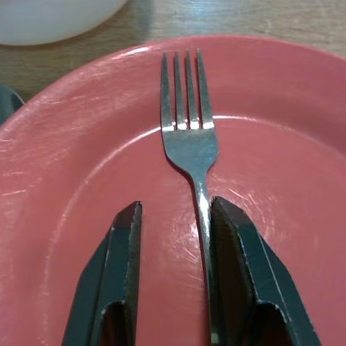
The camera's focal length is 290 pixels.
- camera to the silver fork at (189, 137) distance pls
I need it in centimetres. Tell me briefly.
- Roughly 11.3 centimeters.
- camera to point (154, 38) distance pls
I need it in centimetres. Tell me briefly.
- Roughly 15.2 centimeters.
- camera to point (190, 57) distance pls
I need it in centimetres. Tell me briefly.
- Roughly 12.5 centimeters.
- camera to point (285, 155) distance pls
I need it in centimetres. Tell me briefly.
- Roughly 12.2 centimeters.
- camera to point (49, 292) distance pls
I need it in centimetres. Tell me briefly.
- Roughly 9.7 centimeters.
